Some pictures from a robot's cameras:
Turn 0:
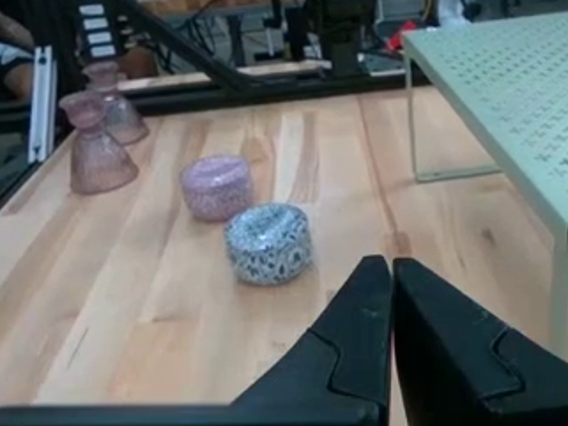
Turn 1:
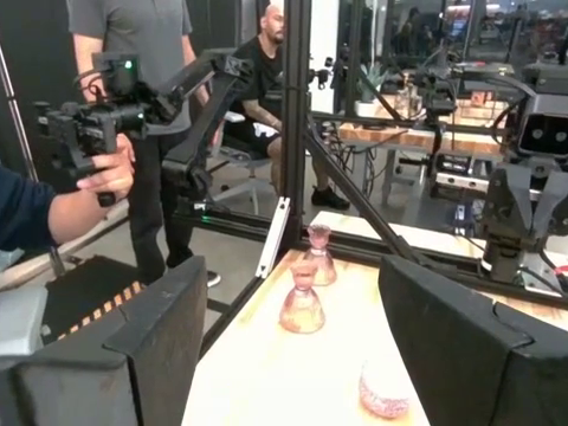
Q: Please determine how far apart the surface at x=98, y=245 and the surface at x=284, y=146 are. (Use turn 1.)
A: approximately 211.5 centimeters
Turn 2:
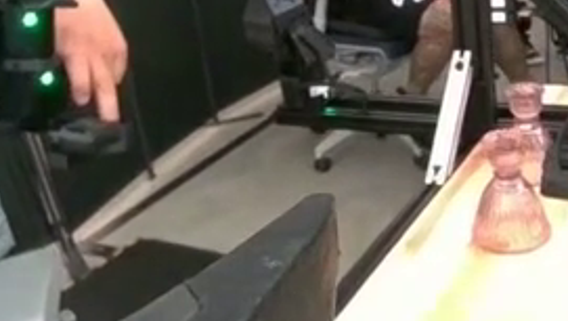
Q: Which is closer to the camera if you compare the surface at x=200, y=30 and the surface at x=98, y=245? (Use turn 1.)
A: the surface at x=98, y=245
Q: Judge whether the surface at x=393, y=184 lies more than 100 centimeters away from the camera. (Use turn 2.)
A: yes
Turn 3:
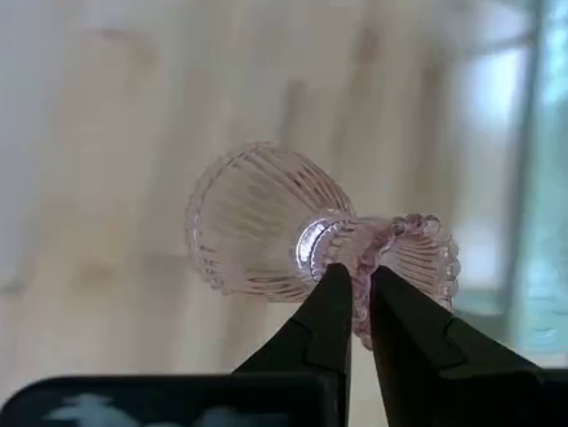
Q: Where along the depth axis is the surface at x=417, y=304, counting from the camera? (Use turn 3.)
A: approximately 7.9 centimeters
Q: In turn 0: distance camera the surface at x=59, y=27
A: approximately 71.7 centimeters
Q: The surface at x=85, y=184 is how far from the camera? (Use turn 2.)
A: approximately 268.1 centimeters
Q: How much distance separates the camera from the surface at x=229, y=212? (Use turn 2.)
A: approximately 258.1 centimeters
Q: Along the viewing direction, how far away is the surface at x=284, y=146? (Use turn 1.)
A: approximately 66.5 centimeters
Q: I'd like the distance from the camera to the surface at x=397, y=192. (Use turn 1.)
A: approximately 267.4 centimeters
